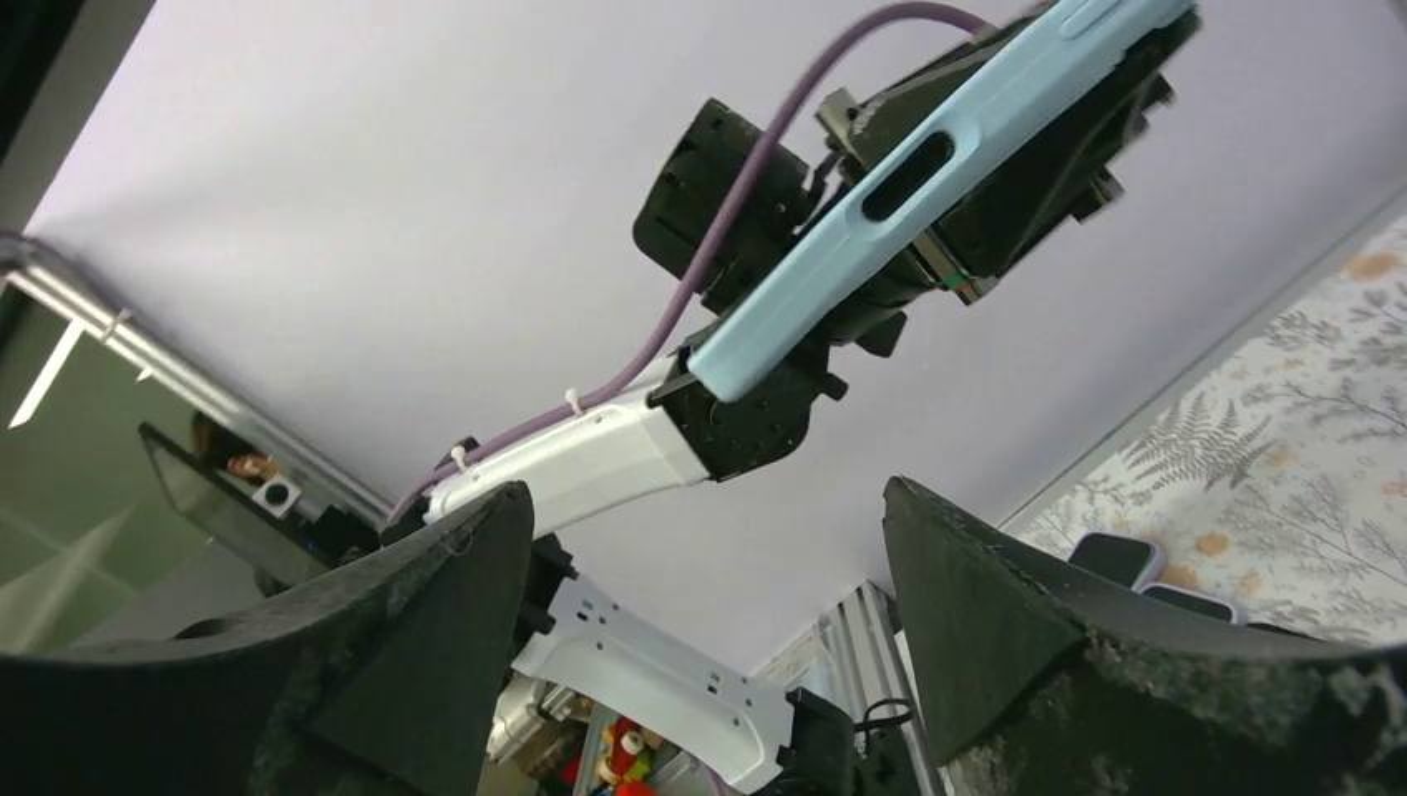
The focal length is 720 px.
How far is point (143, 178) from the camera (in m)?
0.70
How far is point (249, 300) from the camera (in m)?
0.74
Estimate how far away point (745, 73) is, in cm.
64.5
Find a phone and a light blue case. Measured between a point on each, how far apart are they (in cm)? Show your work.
Phone: pixel (1125, 559), depth: about 54.9 cm
Light blue case: pixel (1062, 53), depth: about 11.3 cm
Difference across the image: about 31.6 cm
Depth difference = 54.9 - 11.3 = 43.6 cm
Distance = sqrt(difference across the image^2 + depth difference^2) = sqrt(31.6^2 + 43.6^2) = 53.8 cm
